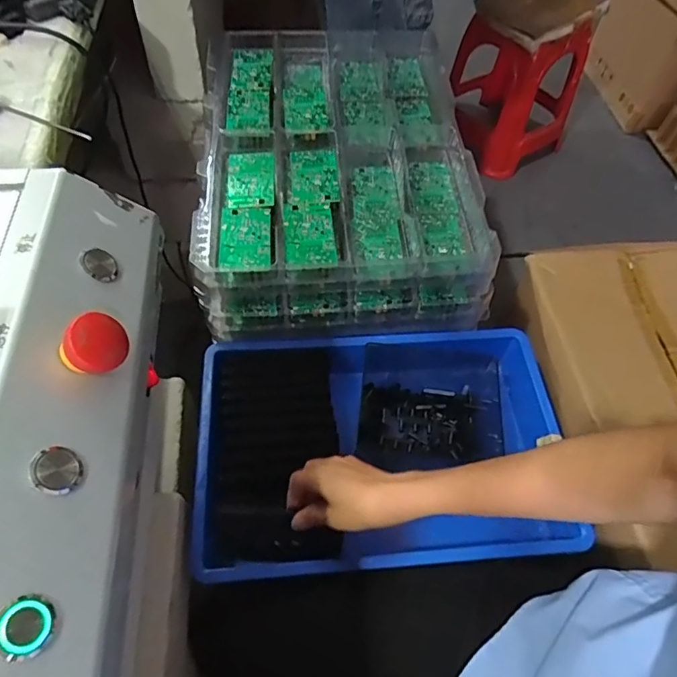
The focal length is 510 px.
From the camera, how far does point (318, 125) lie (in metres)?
0.711

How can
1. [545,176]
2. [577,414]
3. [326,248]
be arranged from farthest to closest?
[545,176]
[577,414]
[326,248]

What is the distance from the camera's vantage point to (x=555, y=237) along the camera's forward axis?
1.598 metres

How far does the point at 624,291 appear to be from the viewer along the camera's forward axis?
36.84 inches

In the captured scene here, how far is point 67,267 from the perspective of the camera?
0.910ft

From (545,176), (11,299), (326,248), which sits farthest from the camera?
(545,176)

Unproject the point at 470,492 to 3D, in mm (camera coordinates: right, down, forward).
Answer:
(112, 131, 434)

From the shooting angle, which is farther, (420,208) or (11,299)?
(420,208)

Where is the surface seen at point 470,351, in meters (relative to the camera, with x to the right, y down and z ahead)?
(0.183, 0.018, 0.710)

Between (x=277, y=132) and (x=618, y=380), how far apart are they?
0.667m

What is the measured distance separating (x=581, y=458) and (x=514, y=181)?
1388mm

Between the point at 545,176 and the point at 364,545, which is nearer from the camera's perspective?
the point at 364,545

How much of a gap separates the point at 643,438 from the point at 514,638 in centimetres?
20.4

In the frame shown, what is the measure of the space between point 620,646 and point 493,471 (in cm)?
14.8

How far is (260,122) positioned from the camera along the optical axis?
2.356 feet

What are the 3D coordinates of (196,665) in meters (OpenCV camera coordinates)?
(-0.159, 0.366, 0.572)

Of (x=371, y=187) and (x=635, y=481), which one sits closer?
(x=635, y=481)

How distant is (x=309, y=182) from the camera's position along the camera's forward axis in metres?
0.662

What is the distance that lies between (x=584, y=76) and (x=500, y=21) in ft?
1.982

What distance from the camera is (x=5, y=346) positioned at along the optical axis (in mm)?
235

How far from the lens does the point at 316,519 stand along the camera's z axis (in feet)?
1.702

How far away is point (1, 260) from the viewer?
265mm

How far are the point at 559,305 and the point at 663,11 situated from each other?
116.0 centimetres
